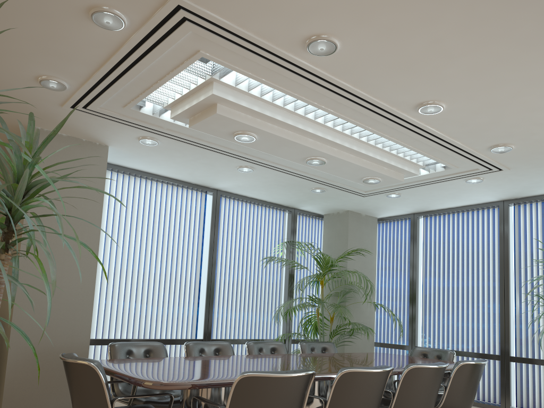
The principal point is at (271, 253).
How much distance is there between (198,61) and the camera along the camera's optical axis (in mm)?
3611

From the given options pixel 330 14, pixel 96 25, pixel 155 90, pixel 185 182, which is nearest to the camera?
pixel 330 14

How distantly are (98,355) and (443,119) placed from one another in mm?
4849

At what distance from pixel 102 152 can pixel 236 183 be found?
198 cm

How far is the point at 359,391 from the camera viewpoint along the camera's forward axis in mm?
3490

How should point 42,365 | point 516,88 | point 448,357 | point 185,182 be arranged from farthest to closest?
point 185,182 > point 448,357 > point 42,365 > point 516,88

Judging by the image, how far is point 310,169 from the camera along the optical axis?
19.5 feet

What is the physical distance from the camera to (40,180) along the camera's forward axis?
1362mm

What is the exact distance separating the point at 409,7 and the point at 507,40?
752 millimetres

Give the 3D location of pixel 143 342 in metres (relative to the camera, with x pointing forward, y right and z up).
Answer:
(4.84, -1.32, -0.91)

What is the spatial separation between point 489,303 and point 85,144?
6.01 meters

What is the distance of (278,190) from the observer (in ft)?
23.1

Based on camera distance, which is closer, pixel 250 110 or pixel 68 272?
pixel 250 110

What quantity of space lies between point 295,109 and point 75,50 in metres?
1.84

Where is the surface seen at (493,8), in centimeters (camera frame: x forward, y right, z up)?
(271, 128, 142)

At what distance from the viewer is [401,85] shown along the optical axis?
3.66m

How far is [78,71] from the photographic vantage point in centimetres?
370

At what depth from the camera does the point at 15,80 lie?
391 cm

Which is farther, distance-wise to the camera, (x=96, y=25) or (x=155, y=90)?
(x=155, y=90)

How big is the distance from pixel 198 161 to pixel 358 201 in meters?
2.84

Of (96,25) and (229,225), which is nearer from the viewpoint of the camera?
(96,25)

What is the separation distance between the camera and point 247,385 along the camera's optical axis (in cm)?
294

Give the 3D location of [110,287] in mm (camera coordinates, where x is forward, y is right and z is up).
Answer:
(6128, -2109, -443)
